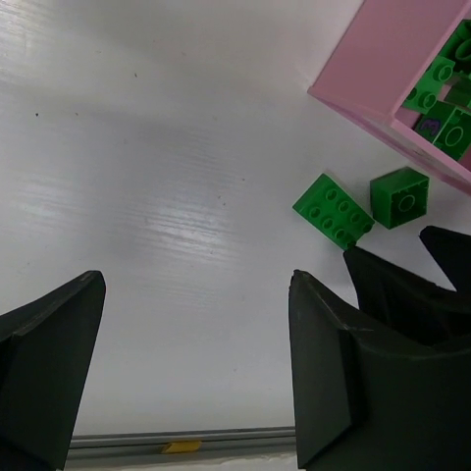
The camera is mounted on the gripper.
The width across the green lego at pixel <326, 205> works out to 31 mm.
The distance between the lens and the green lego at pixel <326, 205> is 267 mm.
